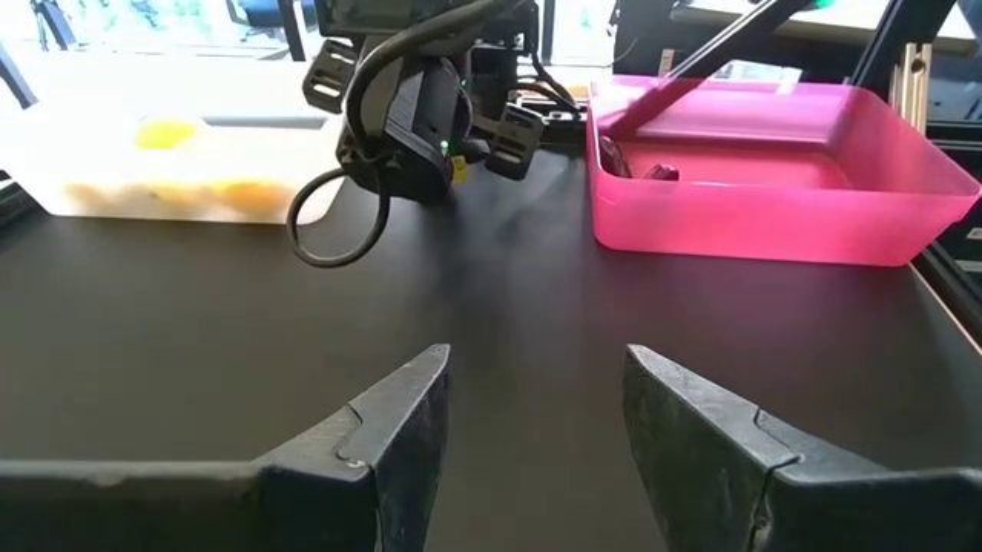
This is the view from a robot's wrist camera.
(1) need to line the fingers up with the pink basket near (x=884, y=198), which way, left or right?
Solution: right
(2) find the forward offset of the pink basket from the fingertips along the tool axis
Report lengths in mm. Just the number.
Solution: 221
